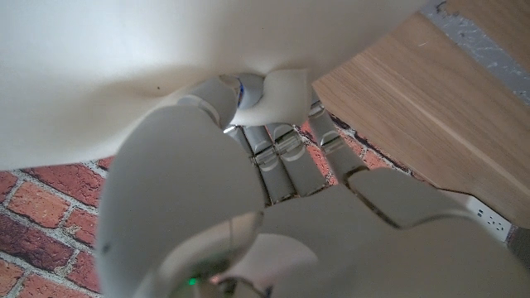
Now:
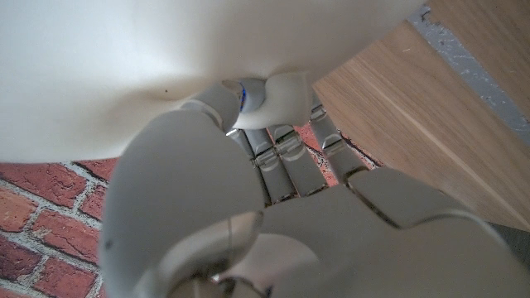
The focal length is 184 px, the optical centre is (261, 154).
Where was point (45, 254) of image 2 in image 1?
[76, 248]
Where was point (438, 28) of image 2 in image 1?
[457, 19]
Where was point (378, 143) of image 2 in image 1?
[398, 143]
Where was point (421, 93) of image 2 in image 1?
[442, 89]
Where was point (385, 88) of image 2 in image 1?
[401, 86]
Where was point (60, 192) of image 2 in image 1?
[87, 193]
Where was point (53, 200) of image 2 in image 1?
[82, 200]
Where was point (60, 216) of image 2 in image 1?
[88, 214]
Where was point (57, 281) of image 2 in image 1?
[87, 272]
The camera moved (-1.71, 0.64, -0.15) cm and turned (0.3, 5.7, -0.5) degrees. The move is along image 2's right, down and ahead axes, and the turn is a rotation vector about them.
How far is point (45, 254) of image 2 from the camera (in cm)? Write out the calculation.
In image 1: (76, 248)
Lens distortion: small, but non-square pixels can throw off triangulation
Estimated depth: about 32.2 cm
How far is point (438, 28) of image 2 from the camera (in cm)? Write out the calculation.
In image 1: (457, 19)
Lens distortion: small, but non-square pixels can throw off triangulation
Estimated depth: about 17.9 cm
